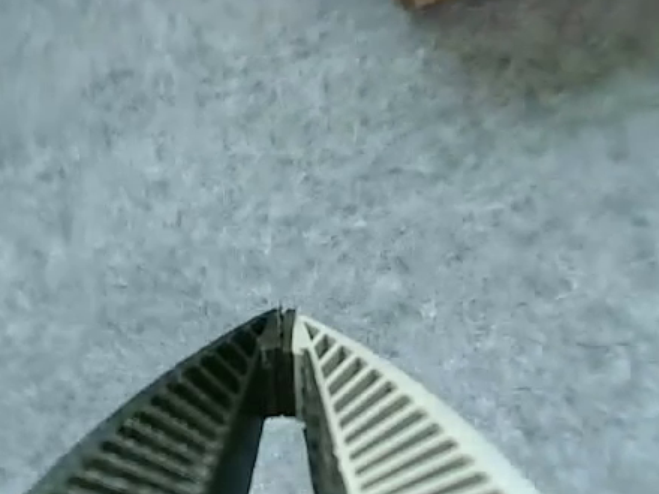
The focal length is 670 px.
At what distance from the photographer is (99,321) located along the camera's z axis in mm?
211

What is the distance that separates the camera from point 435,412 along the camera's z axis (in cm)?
9.8

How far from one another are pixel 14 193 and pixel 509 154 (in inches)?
6.12

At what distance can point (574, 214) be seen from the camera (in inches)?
7.25

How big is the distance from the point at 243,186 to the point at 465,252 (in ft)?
0.22

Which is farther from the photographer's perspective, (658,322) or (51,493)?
(658,322)

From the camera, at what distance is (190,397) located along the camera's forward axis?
103mm

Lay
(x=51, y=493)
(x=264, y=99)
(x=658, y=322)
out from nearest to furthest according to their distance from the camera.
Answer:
(x=51, y=493) < (x=658, y=322) < (x=264, y=99)

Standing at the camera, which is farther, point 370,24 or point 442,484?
point 370,24

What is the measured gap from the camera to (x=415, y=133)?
0.19 metres

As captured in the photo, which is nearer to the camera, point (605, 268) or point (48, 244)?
point (605, 268)

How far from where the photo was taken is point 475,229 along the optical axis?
0.19 metres

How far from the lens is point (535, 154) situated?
18.6cm

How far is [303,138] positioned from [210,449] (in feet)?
0.40

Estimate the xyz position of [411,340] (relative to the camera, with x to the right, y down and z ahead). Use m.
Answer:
(0.023, 0.026, 0.192)

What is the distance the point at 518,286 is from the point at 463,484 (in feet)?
0.36

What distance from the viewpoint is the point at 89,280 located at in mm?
212

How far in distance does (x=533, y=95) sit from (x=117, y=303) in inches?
5.43

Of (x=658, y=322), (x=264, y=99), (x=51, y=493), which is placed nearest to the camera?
(x=51, y=493)

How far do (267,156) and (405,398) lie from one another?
4.52 inches

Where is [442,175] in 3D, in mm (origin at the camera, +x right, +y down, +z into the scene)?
(32, -20, 190)

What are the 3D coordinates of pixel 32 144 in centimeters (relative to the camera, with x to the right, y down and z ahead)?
(-9.6, -3.3, 21.7)

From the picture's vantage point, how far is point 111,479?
3.36 inches
